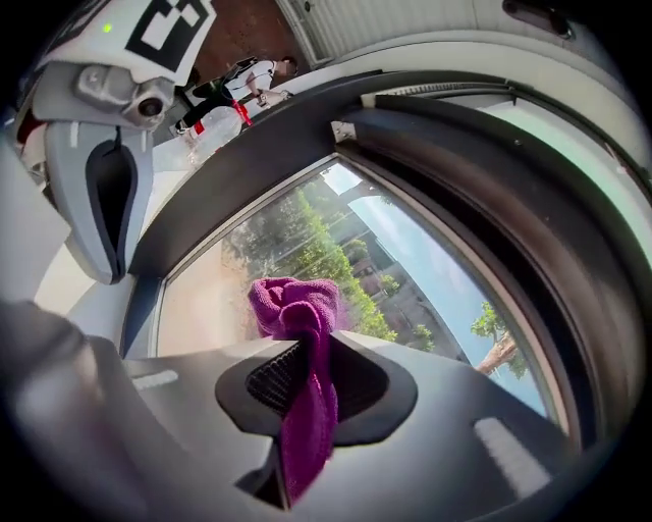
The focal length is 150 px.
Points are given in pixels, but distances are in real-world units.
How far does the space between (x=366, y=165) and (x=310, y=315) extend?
244mm

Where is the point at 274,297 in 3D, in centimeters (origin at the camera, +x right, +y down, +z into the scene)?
(-3.9, 3.1, 11.6)

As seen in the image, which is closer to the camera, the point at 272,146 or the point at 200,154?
the point at 272,146

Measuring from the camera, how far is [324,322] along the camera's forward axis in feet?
0.33

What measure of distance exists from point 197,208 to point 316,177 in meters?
0.26

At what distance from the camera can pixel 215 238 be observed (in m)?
0.32

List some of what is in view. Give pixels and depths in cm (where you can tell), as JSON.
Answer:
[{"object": "cloth", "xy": [297, 324], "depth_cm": 10.0}, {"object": "glass", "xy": [306, 240]}]

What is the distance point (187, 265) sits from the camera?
1.109 ft

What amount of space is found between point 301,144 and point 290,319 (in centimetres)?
31.3

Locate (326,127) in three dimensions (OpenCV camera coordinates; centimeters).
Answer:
(0.6, -25.8, 25.3)

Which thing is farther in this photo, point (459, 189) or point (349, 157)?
point (349, 157)

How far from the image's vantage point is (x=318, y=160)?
296 mm

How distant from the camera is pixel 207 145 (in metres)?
0.75

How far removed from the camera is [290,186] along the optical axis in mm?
310

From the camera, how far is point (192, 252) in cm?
32.2

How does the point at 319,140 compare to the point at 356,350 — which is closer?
the point at 356,350

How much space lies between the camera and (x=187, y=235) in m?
0.29

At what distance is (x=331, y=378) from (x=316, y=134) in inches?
14.54
